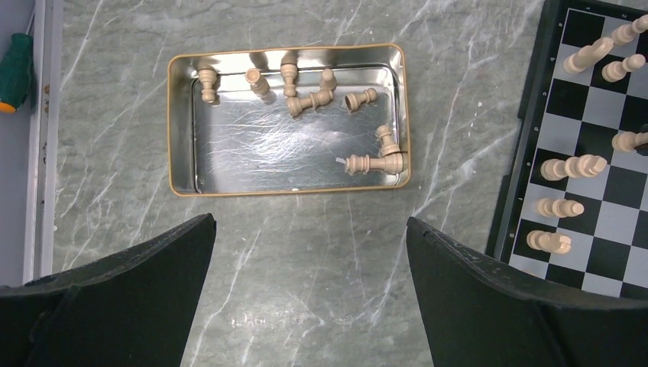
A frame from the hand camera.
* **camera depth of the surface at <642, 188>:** 11.0 in
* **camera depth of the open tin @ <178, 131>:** 11.0 in
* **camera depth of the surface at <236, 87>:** 12.2 in
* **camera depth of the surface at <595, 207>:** 11.0 in
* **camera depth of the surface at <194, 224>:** 5.0 in
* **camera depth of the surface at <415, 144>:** 12.0 in
